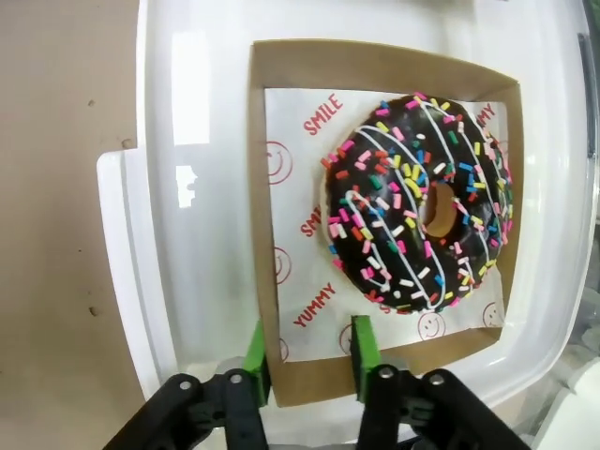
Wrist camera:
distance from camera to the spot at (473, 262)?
0.131 metres

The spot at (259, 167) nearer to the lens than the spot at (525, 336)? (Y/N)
Y

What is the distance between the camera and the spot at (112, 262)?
0.112 metres

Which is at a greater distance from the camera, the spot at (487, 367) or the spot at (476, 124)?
The spot at (487, 367)

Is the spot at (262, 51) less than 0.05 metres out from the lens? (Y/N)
N

